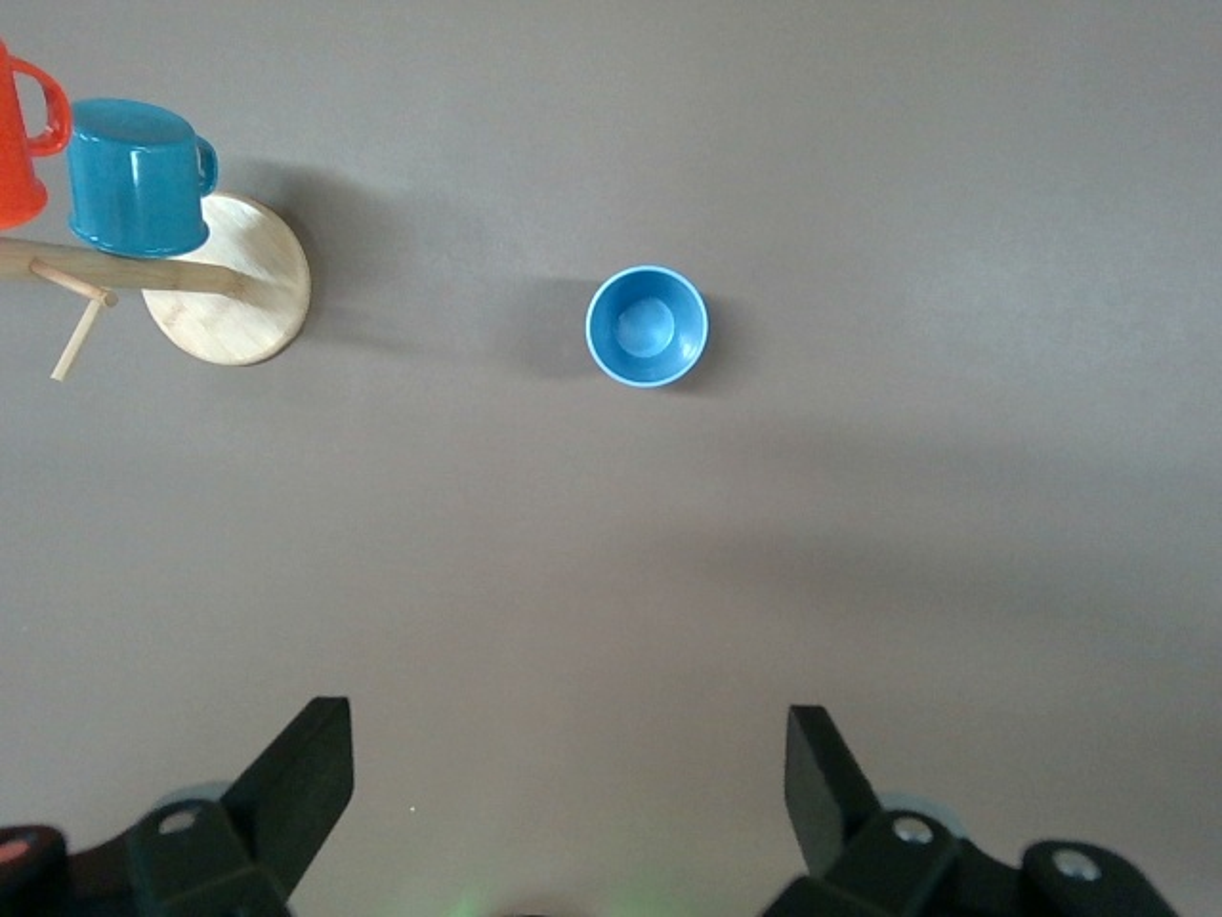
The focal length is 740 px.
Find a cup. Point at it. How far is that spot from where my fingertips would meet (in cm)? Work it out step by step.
Where the fingertips would meet: pixel (570, 746), depth ≈ 16.4 cm
Cup: pixel (142, 170), depth ≈ 42.3 cm
Forward = object depth − fingertip depth = 42.3 − 16.4 = 25.9 cm
Right of the fingertips ≈ -26.4 cm
Down from the fingertips ≈ -23.3 cm
Total distance = √(forward² + right² + down²) = √(25.9² + (-26.4)² + (-23.3)²) = 43.7 cm
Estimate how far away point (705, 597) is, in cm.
63.2
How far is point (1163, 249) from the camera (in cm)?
56.8
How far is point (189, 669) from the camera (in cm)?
65.7
